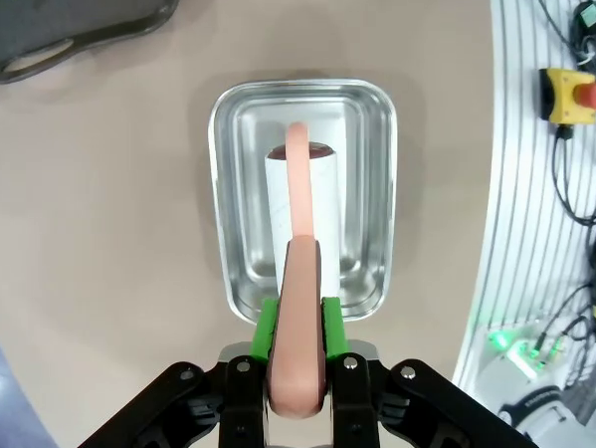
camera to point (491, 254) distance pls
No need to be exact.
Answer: ~51 centimetres
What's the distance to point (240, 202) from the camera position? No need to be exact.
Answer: ~29 centimetres
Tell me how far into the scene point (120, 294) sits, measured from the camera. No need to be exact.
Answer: ~33 centimetres
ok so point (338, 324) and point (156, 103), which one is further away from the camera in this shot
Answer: Point (156, 103)
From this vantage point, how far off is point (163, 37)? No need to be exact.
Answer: ~26 centimetres
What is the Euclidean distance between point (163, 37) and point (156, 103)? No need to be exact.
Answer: ~6 centimetres
